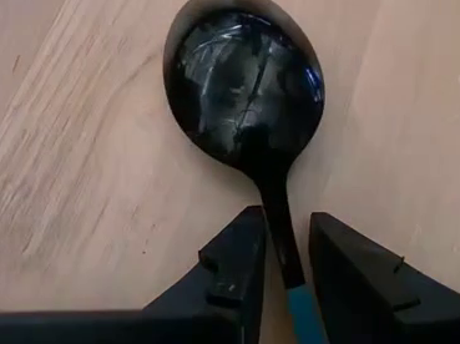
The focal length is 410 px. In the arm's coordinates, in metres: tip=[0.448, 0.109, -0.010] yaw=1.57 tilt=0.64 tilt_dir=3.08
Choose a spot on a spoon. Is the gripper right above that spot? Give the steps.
Spoon: pixel (242, 70)
Going straight down, the gripper lands at: (292, 234)
Gap right in the image ~ -0.014 m
Gap up in the image ~ 0.037 m
Image right, in the arm's axes = (cos(yaw), sin(yaw)) = (cos(1.57), sin(1.57)) = (0.001, 1.000)
Image up, in the arm's axes = (-sin(yaw), cos(yaw)) = (-1.000, 0.001)
Move = gap right * image right + gap up * image up = -0.014 * (0.001, 1.000) + 0.037 * (-1.000, 0.001) = (-0.037, -0.014) m
Target = tip + move = (0.448, 0.109) + (-0.037, -0.014) = (0.411, 0.095) m
Distance to move = sqrt((-0.037)**2 + (-0.014)**2) = 0.040 m
Lined up (within 0.02 m)? 0.040 >= 0.02, so no
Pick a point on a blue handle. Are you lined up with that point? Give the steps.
Blue handle: pixel (308, 329)
Going straight down, the gripper lands at: (292, 234)
Gap right in the image ~ 0.002 m
Gap up in the image ~ -0.023 m
Image right, in the arm's axes = (cos(yaw), sin(yaw)) = (cos(1.57), sin(1.57)) = (0.001, 1.000)
Image up, in the arm's axes = (-sin(yaw), cos(yaw)) = (-1.000, 0.001)
Move = gap right * image right + gap up * image up = 0.002 * (0.001, 1.000) + (-0.023) * (-1.000, 0.001) = (0.023, 0.002) m
Target = tip + move = (0.448, 0.109) + (0.023, 0.002) = (0.471, 0.111) m
Distance to move = sqrt(0.023**2 + 0.002**2) = 0.023 m
Lined up (within 0.02 m)? 0.023 >= 0.02, so no
